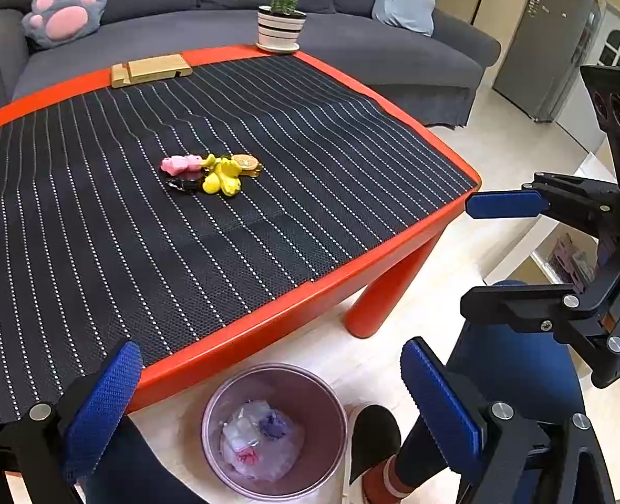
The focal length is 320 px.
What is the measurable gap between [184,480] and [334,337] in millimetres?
460

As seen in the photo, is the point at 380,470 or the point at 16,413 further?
the point at 380,470

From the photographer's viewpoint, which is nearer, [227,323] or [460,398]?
[460,398]

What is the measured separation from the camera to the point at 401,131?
434 millimetres

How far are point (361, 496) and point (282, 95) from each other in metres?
0.672

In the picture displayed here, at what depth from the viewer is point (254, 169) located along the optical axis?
30.5cm

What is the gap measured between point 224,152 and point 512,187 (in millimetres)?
1629

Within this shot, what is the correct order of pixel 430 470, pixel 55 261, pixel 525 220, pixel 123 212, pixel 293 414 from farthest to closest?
pixel 525 220 → pixel 293 414 → pixel 430 470 → pixel 123 212 → pixel 55 261

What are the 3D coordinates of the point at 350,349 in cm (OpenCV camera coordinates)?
(9.8, 22.6, 73.1)

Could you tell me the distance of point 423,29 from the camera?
4.622ft

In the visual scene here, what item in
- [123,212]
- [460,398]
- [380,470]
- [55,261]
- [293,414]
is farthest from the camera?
[293,414]

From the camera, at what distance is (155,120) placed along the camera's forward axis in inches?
13.16

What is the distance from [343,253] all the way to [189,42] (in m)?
0.708

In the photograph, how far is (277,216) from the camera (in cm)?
27.6

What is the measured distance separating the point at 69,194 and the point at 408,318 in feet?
2.593

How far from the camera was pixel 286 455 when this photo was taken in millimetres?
517

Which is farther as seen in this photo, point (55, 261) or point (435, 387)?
point (55, 261)

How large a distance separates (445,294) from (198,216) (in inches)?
32.43

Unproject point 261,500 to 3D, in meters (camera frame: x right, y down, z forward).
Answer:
(-0.052, 0.326, 0.331)

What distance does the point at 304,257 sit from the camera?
25.3 centimetres

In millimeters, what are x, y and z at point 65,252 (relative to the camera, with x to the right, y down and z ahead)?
(-193, 0, 205)

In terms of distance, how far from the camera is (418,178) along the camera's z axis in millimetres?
367

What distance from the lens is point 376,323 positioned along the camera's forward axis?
2.302 ft
